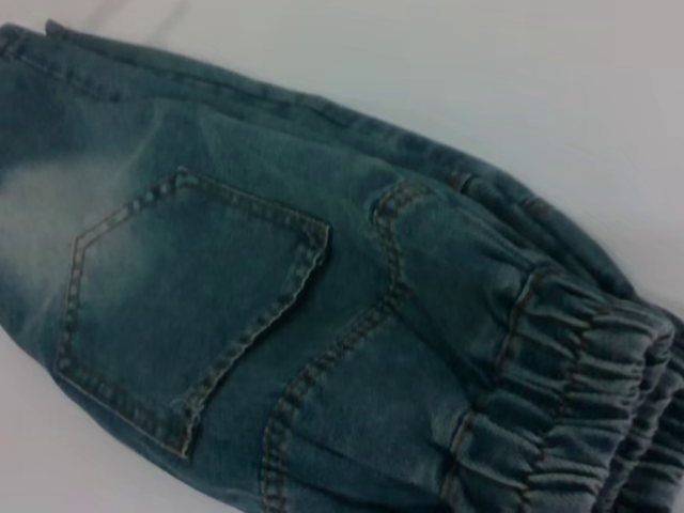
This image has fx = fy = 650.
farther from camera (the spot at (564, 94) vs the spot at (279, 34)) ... The spot at (279, 34)
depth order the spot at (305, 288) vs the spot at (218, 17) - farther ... The spot at (218, 17)
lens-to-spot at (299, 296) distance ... 30.0 centimetres
